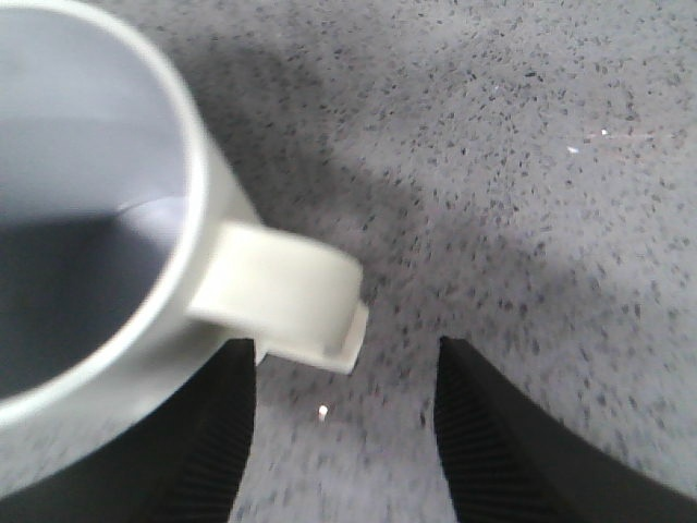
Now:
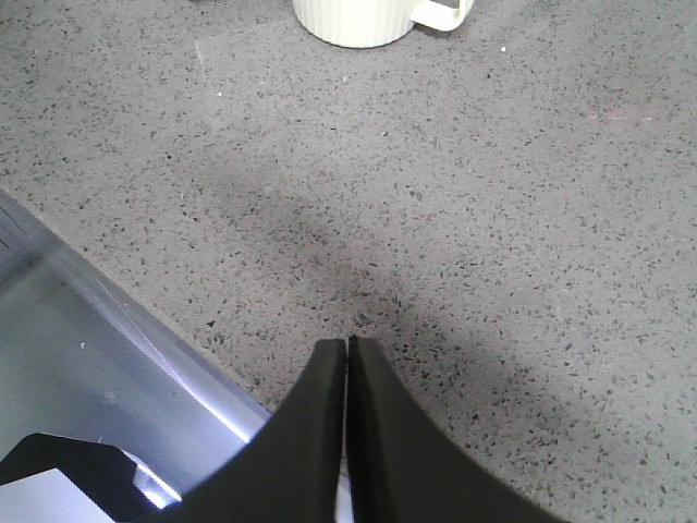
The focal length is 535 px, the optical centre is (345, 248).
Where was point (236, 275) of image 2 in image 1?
out of view
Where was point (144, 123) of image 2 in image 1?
out of view
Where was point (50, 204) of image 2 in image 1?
out of view
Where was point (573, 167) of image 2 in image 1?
out of view
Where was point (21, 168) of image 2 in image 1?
out of view
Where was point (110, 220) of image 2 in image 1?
out of view
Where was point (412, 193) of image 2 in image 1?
out of view
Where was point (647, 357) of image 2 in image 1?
out of view
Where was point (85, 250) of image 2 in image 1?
out of view
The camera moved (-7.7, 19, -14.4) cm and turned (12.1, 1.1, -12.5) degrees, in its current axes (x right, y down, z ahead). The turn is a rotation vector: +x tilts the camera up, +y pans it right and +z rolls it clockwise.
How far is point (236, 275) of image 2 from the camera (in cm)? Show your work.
Match in image 1: out of view, so can't triangulate
Depth by eye ≈ 23.7 cm
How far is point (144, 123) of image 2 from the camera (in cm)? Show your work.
Match in image 1: out of view, so can't triangulate
Depth by eye ≈ 27.4 cm
